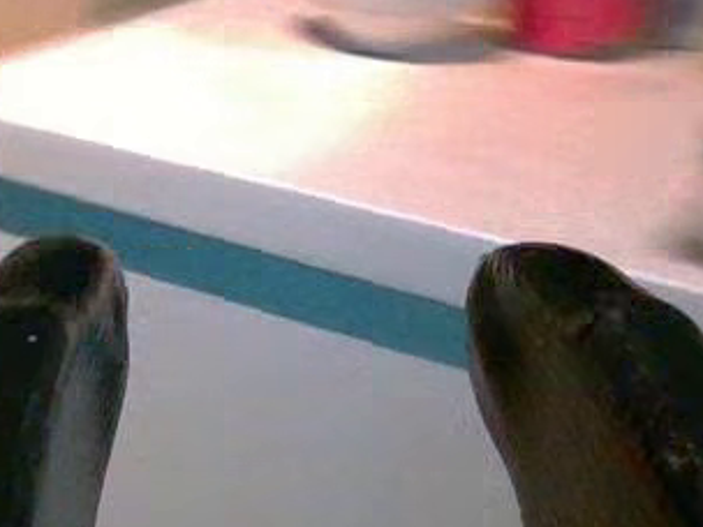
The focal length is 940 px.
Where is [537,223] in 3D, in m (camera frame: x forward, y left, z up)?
(0.383, -0.072, 0.017)

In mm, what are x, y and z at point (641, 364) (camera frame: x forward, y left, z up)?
(76, -22, -8)

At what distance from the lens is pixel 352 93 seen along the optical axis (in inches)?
20.36

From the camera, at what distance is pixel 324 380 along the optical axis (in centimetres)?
40.8

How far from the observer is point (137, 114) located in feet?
1.51

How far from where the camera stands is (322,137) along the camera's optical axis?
0.44 meters

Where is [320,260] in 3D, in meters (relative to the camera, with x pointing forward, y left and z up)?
(0.381, 0.013, 0.002)

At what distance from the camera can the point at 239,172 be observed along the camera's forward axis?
1.271 feet

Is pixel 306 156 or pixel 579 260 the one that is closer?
pixel 579 260

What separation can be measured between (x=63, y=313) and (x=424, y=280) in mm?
295

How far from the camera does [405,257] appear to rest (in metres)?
0.37

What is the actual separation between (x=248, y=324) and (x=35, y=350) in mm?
340

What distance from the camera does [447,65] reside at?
1.904 ft

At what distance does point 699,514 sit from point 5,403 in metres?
0.05

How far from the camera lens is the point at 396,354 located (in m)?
0.39

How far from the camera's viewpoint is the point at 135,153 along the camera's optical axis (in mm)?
396

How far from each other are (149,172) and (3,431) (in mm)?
342

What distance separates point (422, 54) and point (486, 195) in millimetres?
222

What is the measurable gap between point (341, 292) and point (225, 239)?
0.05m
